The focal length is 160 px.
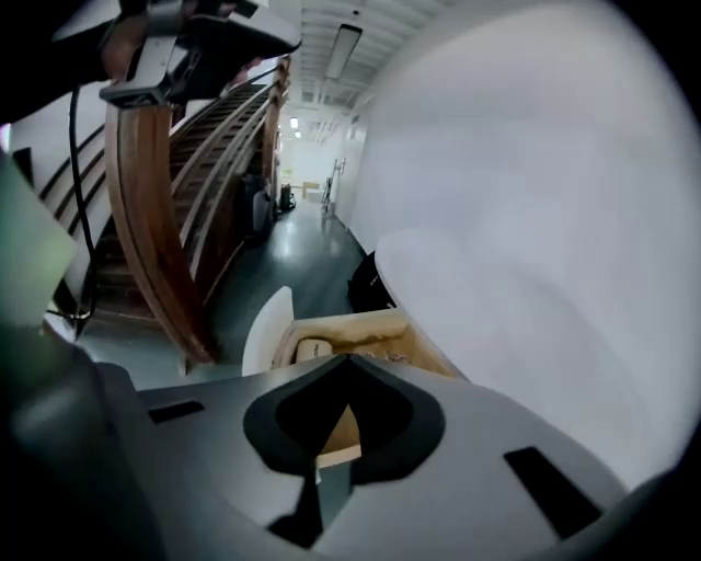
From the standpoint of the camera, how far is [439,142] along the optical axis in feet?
2.318

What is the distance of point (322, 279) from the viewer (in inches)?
57.79

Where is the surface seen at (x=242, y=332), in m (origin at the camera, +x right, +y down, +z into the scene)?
(-0.664, 0.333, 0.866)

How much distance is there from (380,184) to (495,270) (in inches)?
51.67

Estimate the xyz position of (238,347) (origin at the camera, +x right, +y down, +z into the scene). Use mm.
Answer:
(-639, 394, 776)

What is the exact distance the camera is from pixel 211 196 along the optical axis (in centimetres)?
85.8

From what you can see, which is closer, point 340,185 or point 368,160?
point 368,160

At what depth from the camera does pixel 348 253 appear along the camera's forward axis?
6.447ft

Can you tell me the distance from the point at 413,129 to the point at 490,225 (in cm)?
91.8

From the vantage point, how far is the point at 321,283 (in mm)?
1427

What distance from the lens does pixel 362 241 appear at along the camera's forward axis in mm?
2006

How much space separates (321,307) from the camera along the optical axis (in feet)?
3.939

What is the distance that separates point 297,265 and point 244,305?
0.646m

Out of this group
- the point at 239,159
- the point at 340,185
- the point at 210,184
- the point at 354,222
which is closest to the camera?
the point at 210,184

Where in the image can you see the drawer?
[366, 329]

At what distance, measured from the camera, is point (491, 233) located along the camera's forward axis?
0.524m

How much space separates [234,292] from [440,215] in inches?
57.83

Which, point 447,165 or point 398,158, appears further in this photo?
point 398,158
